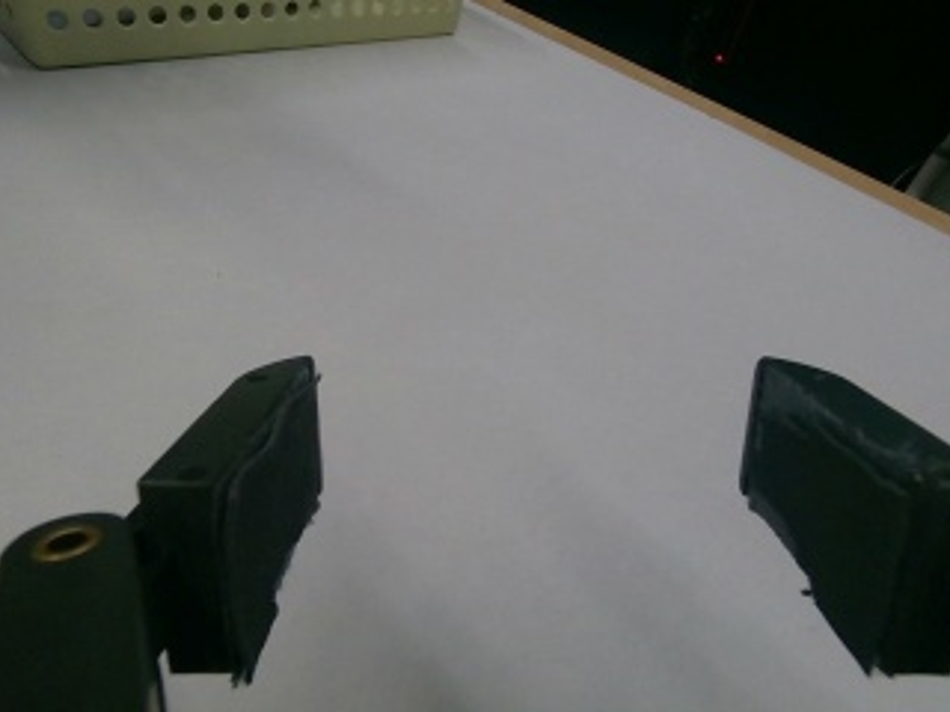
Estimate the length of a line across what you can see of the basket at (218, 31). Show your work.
True size ~ 25.9 cm
Opposite edges: (4, 34), (449, 34)
Apparent size = 449 - 4 = 445 px
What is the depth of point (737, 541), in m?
0.18
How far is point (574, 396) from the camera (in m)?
0.21
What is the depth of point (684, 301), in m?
0.26
